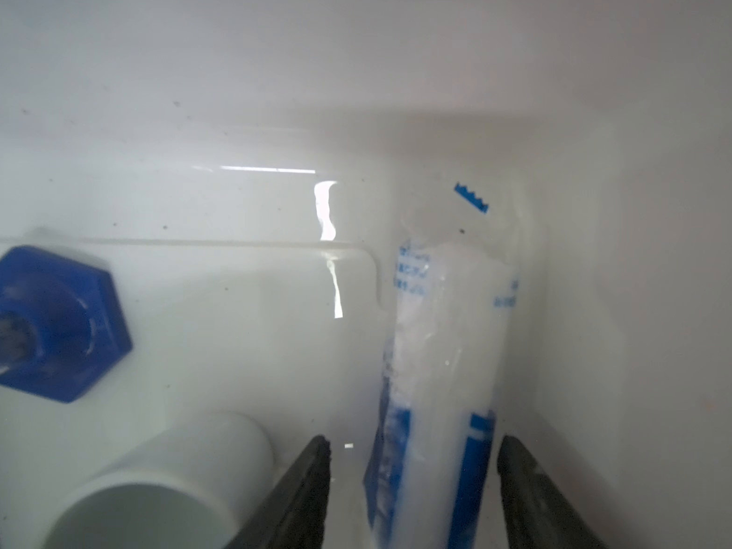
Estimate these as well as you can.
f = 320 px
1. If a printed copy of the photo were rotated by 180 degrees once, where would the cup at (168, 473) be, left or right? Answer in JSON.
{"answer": "right"}
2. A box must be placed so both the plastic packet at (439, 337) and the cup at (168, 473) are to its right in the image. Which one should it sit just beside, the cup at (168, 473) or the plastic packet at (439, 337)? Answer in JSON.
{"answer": "the cup"}
